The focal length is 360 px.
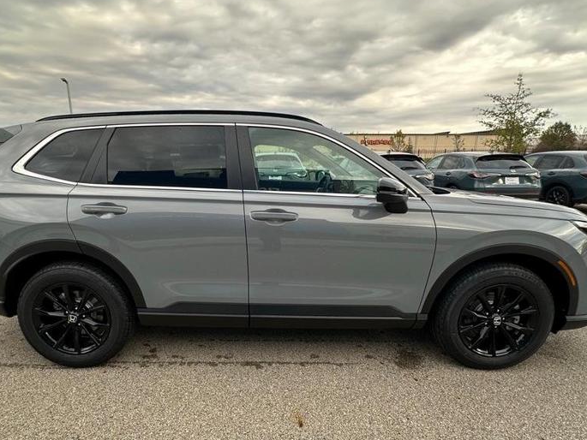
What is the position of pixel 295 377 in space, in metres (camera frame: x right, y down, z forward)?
(0.00, 1.10, 2.49)

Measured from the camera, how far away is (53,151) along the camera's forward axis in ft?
7.85

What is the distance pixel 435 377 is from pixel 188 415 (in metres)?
1.68

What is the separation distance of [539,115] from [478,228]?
2289 cm

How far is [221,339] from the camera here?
291 centimetres

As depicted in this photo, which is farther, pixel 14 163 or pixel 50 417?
pixel 14 163

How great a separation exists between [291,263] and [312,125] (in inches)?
40.1

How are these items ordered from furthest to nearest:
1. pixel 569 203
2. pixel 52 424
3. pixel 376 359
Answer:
pixel 569 203 → pixel 376 359 → pixel 52 424

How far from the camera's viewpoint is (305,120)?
2.74 meters

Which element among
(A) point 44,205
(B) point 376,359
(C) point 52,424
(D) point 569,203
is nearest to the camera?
(C) point 52,424

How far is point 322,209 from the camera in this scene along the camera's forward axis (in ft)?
7.85

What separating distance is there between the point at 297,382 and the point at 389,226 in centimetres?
122

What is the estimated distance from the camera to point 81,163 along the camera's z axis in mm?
2377

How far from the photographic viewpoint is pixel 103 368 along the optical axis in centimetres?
244

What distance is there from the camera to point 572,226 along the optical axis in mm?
2654

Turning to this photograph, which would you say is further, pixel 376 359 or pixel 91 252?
pixel 376 359

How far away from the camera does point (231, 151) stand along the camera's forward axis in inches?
97.7

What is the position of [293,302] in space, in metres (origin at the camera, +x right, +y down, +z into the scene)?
(-0.01, 0.57, 2.49)

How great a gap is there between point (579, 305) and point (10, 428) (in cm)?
369

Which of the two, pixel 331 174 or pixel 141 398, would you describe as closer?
pixel 141 398

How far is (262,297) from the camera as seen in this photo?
2.46 metres

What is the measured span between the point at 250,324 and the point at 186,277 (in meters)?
0.56

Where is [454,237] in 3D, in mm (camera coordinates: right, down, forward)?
(1044, 119, 2487)
